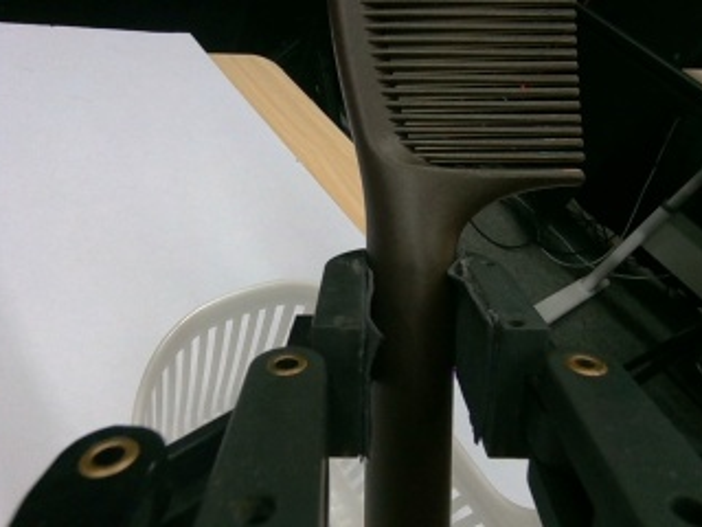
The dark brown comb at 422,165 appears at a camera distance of 3.7 in.
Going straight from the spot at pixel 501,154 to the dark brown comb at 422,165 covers 0.6 in.
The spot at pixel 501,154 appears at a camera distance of 3.7 in.
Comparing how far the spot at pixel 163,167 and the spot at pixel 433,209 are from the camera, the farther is the spot at pixel 163,167.
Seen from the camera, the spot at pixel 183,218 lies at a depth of 12.3 in.
